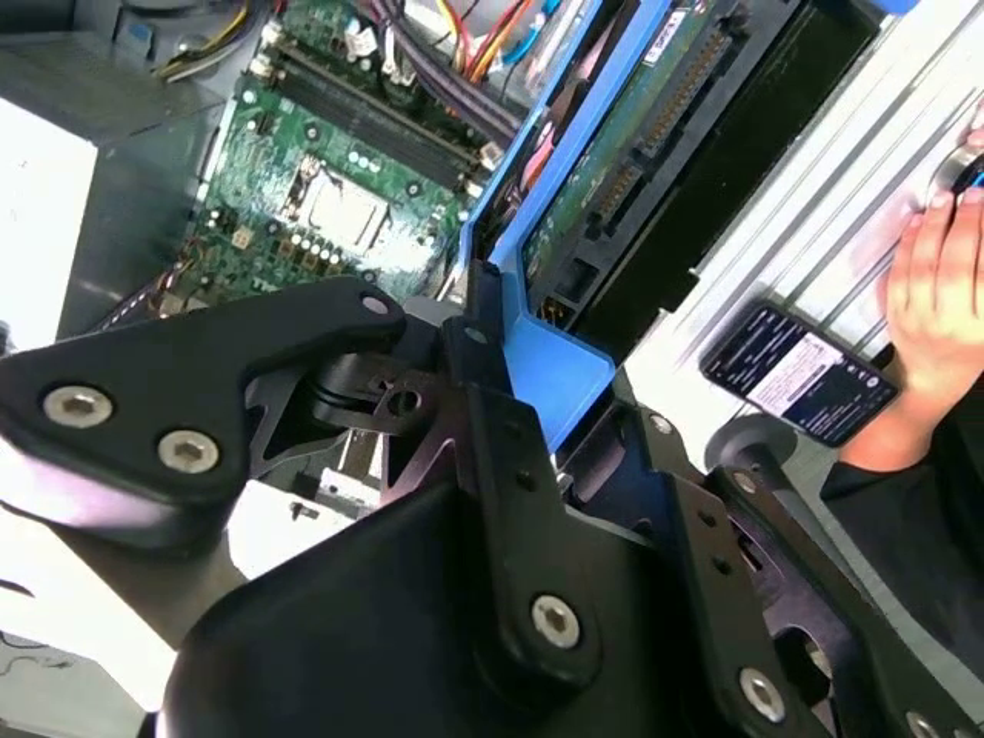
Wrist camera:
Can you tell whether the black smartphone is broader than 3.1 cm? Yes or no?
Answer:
Yes.
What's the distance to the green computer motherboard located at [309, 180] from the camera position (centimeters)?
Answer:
40.8 cm.
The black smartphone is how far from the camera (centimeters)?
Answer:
48.4 cm.
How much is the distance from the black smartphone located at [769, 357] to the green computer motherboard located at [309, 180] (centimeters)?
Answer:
37.2 cm.
